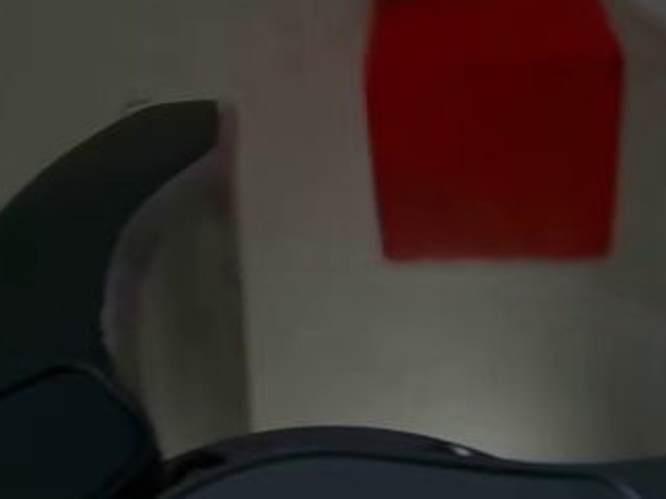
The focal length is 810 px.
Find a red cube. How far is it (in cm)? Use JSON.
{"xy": [493, 77], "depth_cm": 12.0}
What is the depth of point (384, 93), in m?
0.126
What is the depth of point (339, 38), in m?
0.166
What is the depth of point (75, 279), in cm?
8.3
